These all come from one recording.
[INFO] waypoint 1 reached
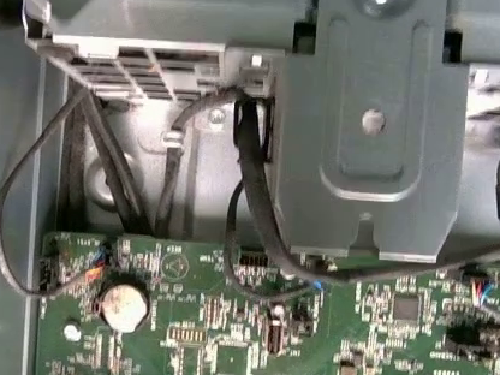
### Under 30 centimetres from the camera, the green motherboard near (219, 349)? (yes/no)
yes

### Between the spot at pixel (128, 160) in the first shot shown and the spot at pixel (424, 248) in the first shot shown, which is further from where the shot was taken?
the spot at pixel (128, 160) in the first shot shown

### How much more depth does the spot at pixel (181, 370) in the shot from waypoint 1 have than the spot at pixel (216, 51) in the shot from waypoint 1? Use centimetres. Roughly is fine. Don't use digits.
eight centimetres

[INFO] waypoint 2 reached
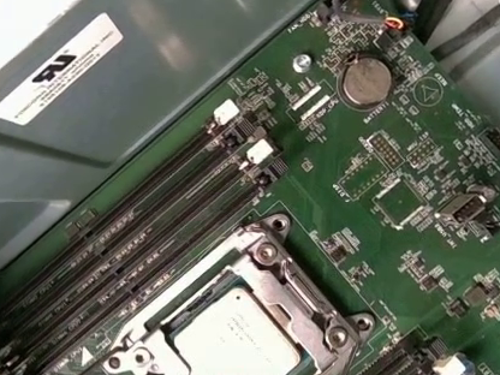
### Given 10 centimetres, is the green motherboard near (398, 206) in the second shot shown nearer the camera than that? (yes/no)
no

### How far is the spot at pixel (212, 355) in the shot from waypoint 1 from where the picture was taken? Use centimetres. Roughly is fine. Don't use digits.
twenty-one centimetres

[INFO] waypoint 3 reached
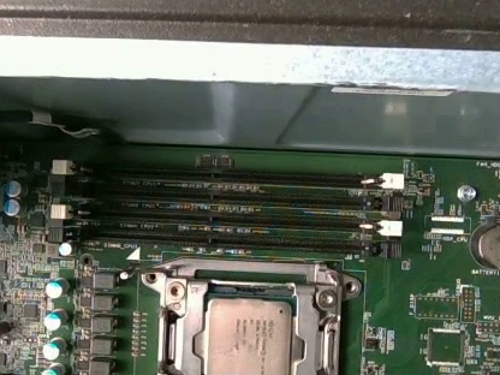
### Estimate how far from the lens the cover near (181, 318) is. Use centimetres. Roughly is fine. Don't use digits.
twenty-two centimetres

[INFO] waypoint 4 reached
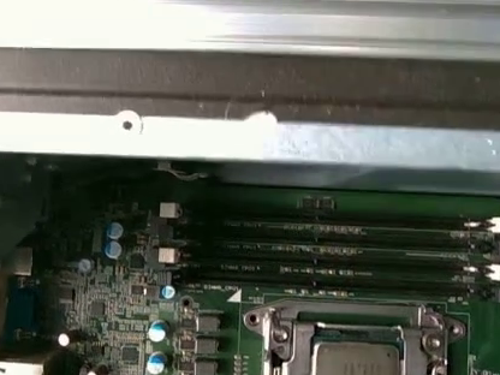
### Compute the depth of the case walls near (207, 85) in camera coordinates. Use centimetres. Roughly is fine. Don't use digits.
eight centimetres

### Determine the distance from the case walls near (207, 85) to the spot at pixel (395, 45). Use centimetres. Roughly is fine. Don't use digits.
twenty-one centimetres

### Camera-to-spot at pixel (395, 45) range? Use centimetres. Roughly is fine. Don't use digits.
twenty-seven centimetres

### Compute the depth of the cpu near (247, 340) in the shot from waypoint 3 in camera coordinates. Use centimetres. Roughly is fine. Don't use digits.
twenty-two centimetres

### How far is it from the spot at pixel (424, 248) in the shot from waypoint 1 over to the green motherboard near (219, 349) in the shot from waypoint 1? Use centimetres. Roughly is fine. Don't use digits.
eleven centimetres

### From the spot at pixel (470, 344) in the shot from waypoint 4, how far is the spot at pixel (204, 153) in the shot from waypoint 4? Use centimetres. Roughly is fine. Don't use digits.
twenty centimetres

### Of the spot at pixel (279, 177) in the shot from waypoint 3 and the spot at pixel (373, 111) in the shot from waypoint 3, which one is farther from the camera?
the spot at pixel (279, 177) in the shot from waypoint 3

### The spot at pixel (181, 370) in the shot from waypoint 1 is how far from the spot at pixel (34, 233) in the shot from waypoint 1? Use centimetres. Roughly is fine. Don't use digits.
nine centimetres

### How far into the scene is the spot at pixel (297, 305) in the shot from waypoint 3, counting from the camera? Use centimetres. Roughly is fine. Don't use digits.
twenty-two centimetres

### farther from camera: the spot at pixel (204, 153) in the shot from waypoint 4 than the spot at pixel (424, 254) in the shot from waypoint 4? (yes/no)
no

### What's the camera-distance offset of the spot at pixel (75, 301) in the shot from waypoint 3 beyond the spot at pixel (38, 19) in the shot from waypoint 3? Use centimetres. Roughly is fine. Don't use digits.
fourteen centimetres

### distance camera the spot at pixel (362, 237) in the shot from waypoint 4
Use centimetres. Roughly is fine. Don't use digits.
twenty-three centimetres

